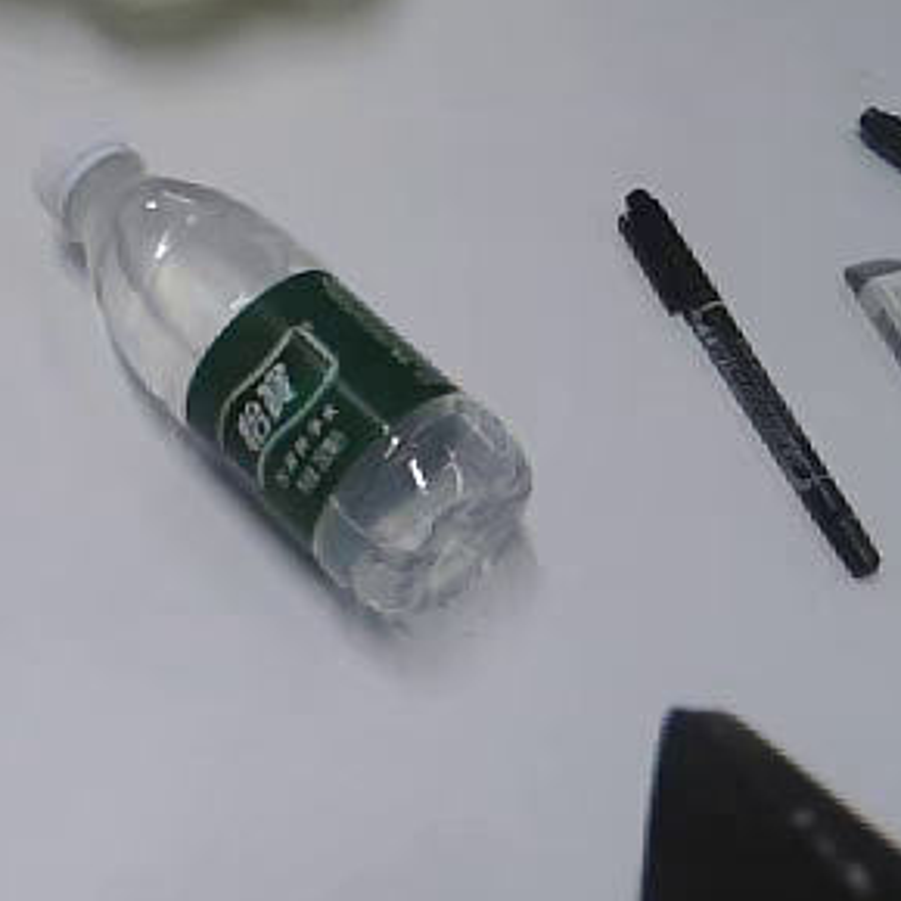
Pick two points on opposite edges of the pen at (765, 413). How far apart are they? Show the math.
Physical size ≈ 13.6 cm
Endpoints: (628, 202), (869, 572)
Apparent size = sqrt((869 - 628)^2 + (572 - 202)^2) = 442 px
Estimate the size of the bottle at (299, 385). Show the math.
Physical size ≈ 17.2 cm
Endpoints: (68, 154), (483, 569)
Apparent size = sqrt((483 - 68)^2 + (569 - 154)^2) = 587 px
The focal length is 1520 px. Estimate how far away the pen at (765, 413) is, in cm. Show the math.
Distance from the camera = focal length * physical size / apparent size = 1520 * 13.6 / 442 = 46.8 cm
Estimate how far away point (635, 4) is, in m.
0.542
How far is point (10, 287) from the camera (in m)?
0.474
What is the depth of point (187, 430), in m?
0.442
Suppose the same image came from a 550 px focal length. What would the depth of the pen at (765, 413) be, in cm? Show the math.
Distance from the camera = focal length * physical size / apparent size = 550 * 13.6 / 442 = 16.9 cm
